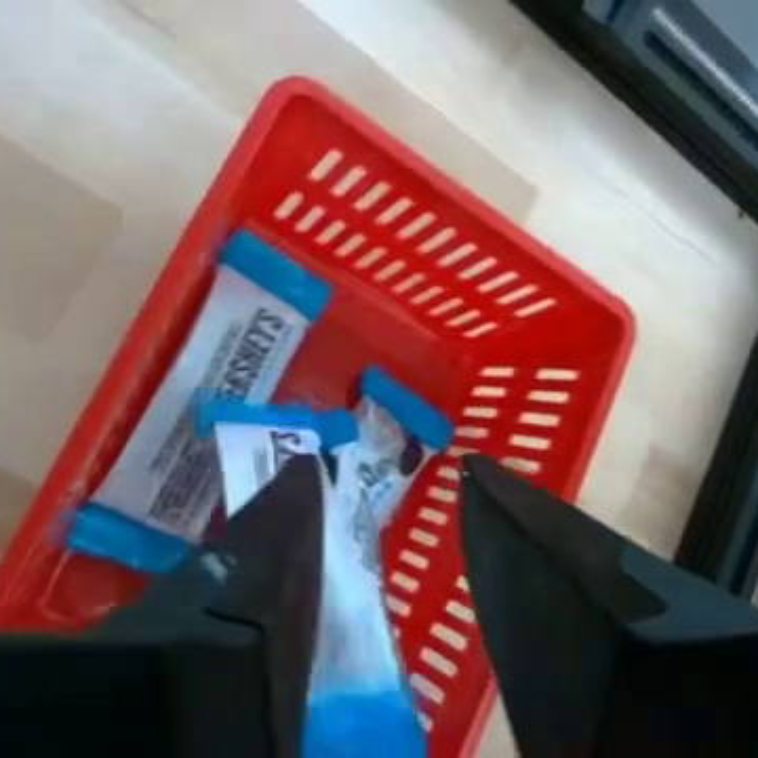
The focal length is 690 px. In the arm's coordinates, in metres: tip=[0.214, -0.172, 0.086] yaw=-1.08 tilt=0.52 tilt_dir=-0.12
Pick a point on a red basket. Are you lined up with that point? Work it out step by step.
Red basket: at (514, 348)
Where the gripper would land: (274, 452)
Offset right in the picture ≈ 0.071 m
Offset up in the picture ≈ 0.031 m
Picture right, in the arm's axes = (cos(yaw), sin(yaw)) = (cos(-1.08), sin(-1.08)) = (0.471, -0.882)
Picture up, in the arm's axes = (-sin(yaw), cos(yaw)) = (0.882, 0.471)
Move = offset right × picture right + offset up × picture up = 0.071 × (0.471, -0.882) + 0.031 × (0.882, 0.471) = (0.061, -0.048) m
Goal = tip + move = (0.214, -0.172) + (0.061, -0.048) = (0.275, -0.220) m
Distance to move = √(0.061² + (-0.048)²) = 0.078 m
Lined up (within 0.02 m)? 0.078 ≥ 0.02, so no
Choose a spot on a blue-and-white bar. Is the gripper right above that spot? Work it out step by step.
Blue-and-white bar: at (342, 601)
Where the gripper would land: (274, 452)
Offset right in the picture ≈ 0.011 m
Offset up in the picture ≈ -0.035 m
Picture right, in the arm's axes = (cos(yaw), sin(yaw)) = (cos(-1.08), sin(-1.08)) = (0.471, -0.882)
Picture up, in the arm's axes = (-sin(yaw), cos(yaw)) = (0.882, 0.471)
Move = offset right × picture right + offset up × picture up = 0.011 × (0.471, -0.882) + (-0.035) × (0.882, 0.471) = (-0.026, -0.026) m
Goal = tip + move = (0.214, -0.172) + (-0.026, -0.026) = (0.188, -0.198) m
Distance to move = √((-0.026)² + (-0.026)²) = 0.037 m
Lined up (within 0.02 m)? 0.037 ≥ 0.02, so no
